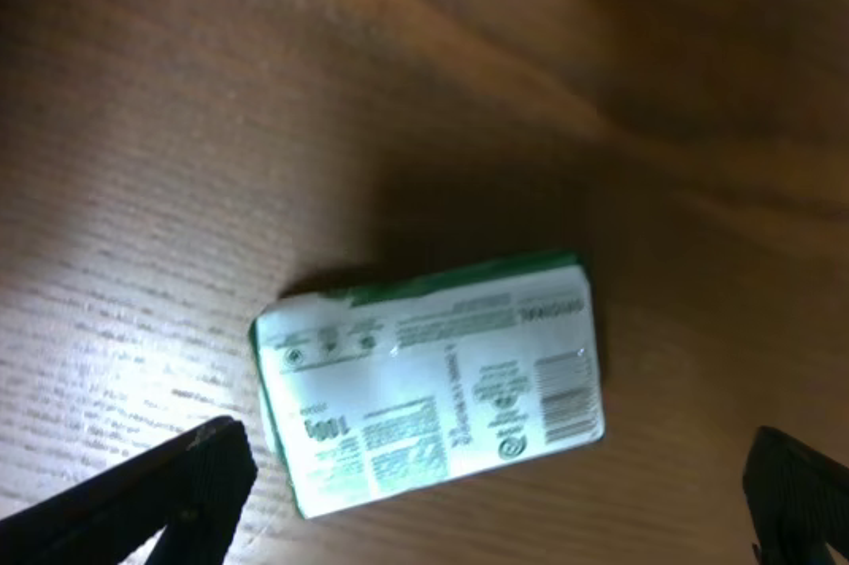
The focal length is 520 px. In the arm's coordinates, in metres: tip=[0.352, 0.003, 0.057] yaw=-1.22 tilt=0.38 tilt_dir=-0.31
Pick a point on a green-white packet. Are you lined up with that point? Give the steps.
Green-white packet: at (429, 383)
Where the gripper would land: (452, 388)
Gap right in the image ≈ -0.006 m
Gap up in the image ≈ 0.001 m
Image right, in the arm's axes = (cos(yaw), sin(yaw)) = (cos(-1.22), sin(-1.22)) = (0.344, -0.939)
Image up, in the arm's axes = (-sin(yaw), cos(yaw)) = (0.939, 0.344)
Move = gap right · image right + gap up · image up = -0.006 · (0.344, -0.939) + 0.001 · (0.939, 0.344) = (-0.001, 0.006) m
New position = tip + move = (0.352, 0.003) + (-0.001, 0.006) = (0.351, 0.009) m
Distance to move = √((-0.001)² + 0.006²) = 0.006 m
Lined up (within 0.02 m)? 0.006 < 0.02, so yes
